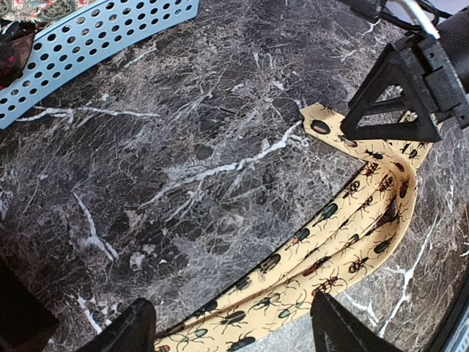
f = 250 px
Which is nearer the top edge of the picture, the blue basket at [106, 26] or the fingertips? the blue basket at [106, 26]
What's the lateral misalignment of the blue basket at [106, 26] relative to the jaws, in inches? 4.7 inches left
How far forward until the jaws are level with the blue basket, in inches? 6.8 inches
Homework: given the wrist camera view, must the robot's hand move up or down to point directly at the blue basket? up
